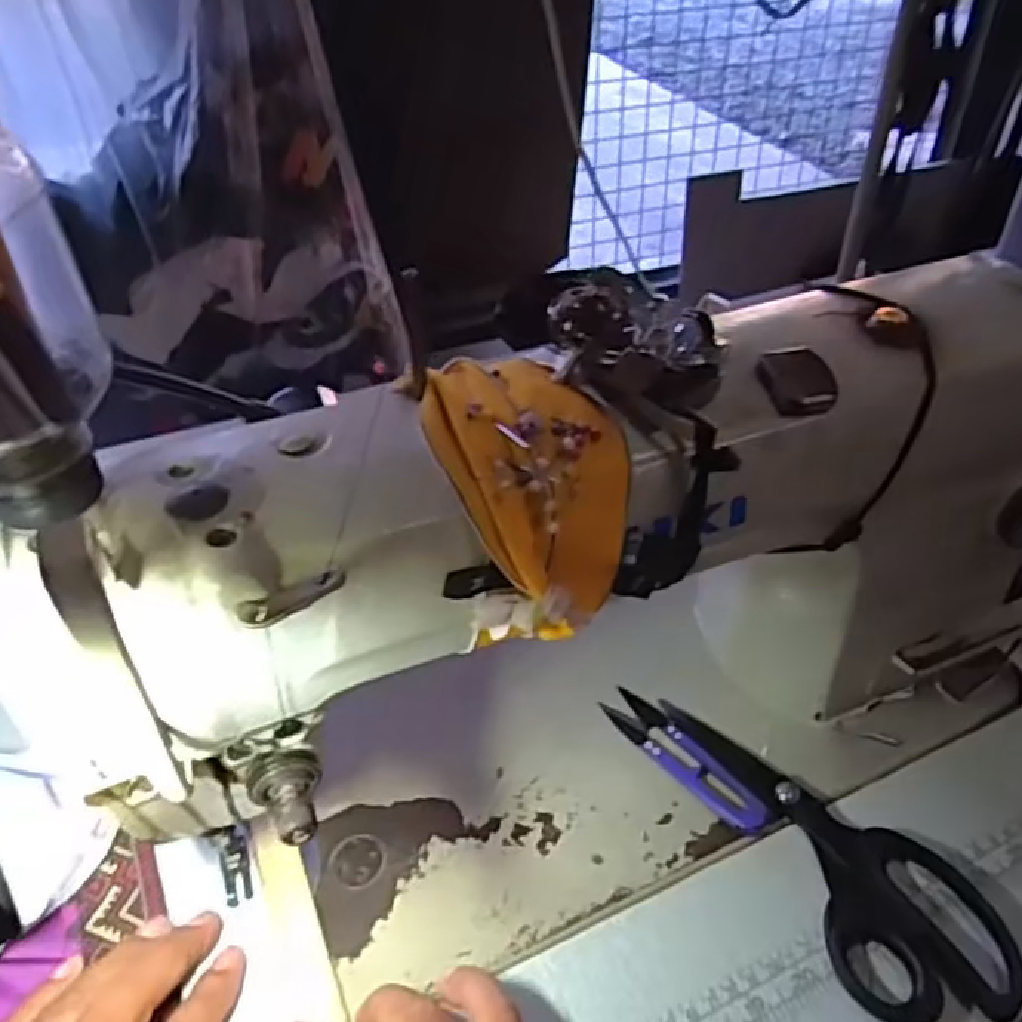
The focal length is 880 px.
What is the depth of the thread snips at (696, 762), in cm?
44.5
